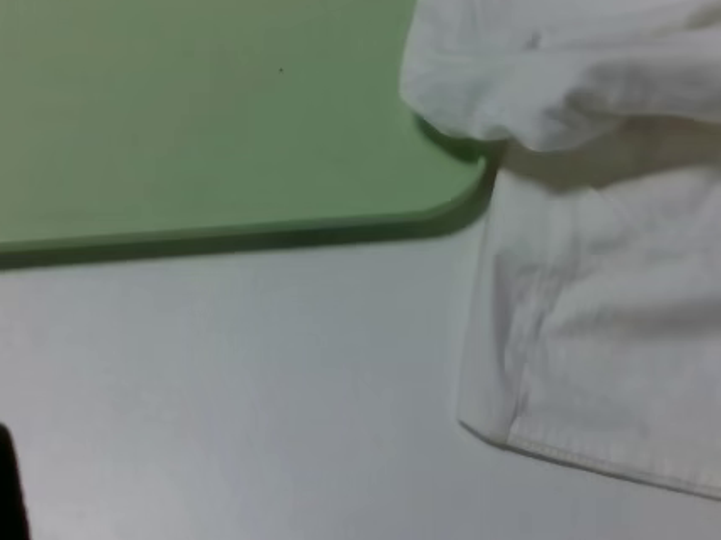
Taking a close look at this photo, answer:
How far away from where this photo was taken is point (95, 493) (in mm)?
372

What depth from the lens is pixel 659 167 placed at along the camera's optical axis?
41.0cm

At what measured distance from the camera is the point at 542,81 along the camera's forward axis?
1.229 feet

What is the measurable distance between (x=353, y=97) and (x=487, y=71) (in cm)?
7.1

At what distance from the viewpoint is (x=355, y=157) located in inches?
16.78

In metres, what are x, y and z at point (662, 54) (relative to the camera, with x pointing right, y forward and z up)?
(0.109, 0.366, 0.078)

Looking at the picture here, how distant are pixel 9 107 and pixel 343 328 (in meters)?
0.182

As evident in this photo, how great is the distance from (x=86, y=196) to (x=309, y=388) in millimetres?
127

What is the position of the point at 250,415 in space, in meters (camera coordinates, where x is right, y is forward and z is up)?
(-0.040, 0.380, -0.053)

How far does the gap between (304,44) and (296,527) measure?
213 millimetres

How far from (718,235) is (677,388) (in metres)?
0.068

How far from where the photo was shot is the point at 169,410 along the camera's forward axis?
38.4 centimetres

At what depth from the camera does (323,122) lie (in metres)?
0.435

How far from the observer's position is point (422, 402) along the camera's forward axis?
0.378m

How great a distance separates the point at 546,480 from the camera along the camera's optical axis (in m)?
0.361

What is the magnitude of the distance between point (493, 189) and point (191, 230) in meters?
0.123

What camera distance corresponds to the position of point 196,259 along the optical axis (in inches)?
16.27

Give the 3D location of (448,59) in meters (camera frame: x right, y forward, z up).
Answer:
(0.036, 0.414, 0.086)
